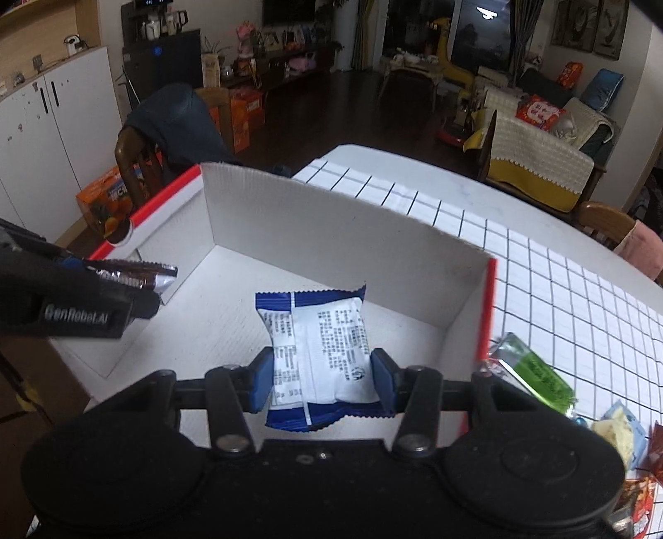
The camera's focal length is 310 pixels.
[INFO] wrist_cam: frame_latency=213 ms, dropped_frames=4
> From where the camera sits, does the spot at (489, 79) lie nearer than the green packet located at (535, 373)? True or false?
False
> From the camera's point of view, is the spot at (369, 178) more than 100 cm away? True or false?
False
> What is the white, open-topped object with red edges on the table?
It is an open box.
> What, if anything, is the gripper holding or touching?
The gripper is holding a small white and blue packet between its jaws.
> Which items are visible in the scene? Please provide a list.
Box, packets, table, chairs, jacket, cabinets, cushions, framed pictures
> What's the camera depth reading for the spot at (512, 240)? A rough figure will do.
39 cm
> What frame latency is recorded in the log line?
The recorded frame latency is 213 ms.
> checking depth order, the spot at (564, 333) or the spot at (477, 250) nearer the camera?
The spot at (477, 250)
